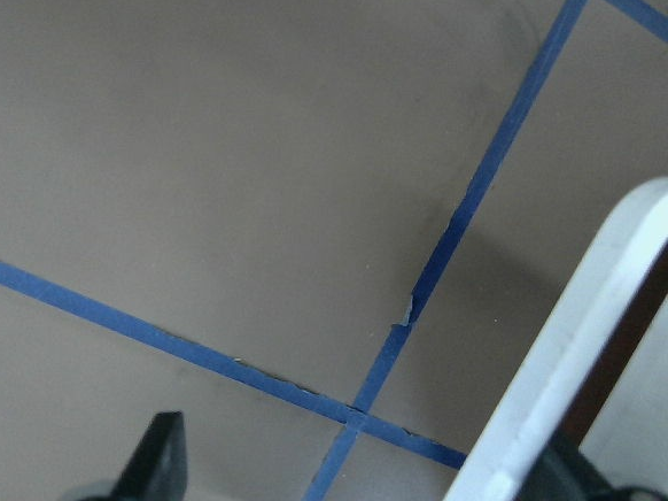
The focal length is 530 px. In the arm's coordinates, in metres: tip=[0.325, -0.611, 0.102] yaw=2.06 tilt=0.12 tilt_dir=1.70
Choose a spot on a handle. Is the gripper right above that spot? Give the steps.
Handle: pixel (576, 341)
Spot straight below the gripper: (305, 317)
Gap right in the picture ≈ 0.046 m
Gap up in the picture ≈ 0.038 m (measured in the arm's xy plane; from this camera angle, the point appears below the landing spot)
Picture right, in the arm's axes = (cos(yaw), sin(yaw)) = (cos(2.06), sin(2.06)) = (-0.470, 0.883)
Picture up, in the arm's axes = (-sin(yaw), cos(yaw)) = (-0.883, -0.470)
Move = gap right · picture right + gap up · picture up = 0.046 · (-0.470, 0.883) + 0.038 · (-0.883, -0.470) = (-0.055, 0.023) m
Goal = tip + move = (0.325, -0.611) + (-0.055, 0.023) = (0.270, -0.588) m
Distance to move = √((-0.055)² + 0.023²) = 0.060 m
Lined up (within 0.02 m)? 0.060 ≥ 0.02, so no
